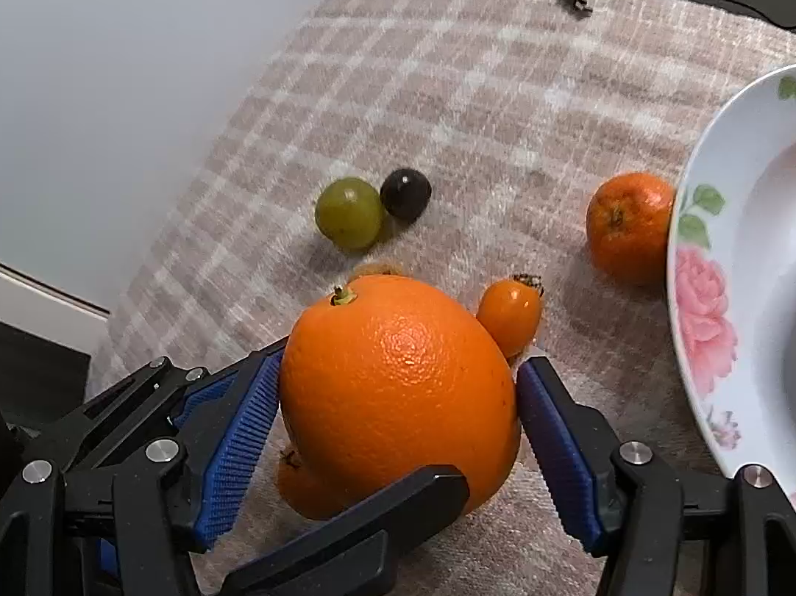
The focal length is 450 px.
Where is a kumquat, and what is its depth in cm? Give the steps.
Position in the image: (509, 315)
Edge pixels: (496, 281), (535, 336)
Size in pixels = sqrt((535 - 496)^2 + (336 - 281)^2) = 67 px
Physical size: about 2.5 cm
Distance from the camera = focal length * physical size / size in pixels = 450 * 2.5 / 67 = 16.8 cm
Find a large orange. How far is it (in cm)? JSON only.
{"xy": [391, 392], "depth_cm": 9.6}
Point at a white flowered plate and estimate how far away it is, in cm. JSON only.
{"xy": [693, 297], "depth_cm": 11.5}
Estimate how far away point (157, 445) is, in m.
0.073
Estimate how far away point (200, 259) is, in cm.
28.2
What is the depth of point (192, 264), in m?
0.285
